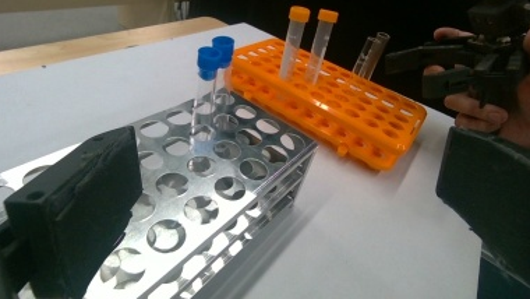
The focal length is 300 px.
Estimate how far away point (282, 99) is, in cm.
37.4
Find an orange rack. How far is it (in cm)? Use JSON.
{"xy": [357, 116], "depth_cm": 33.7}
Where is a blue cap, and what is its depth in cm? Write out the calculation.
Pixel: (208, 53)
Edges: (206, 80), (210, 48)
Span in the image = √((210 - 206)² + (80 - 48)²) = 32 px
True span ≈ 2.2 cm
Depth = focal length · true span / span in the image = 300 · 2.2 / 32 = 20.6 cm
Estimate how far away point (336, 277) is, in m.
0.229
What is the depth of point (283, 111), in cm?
36.4
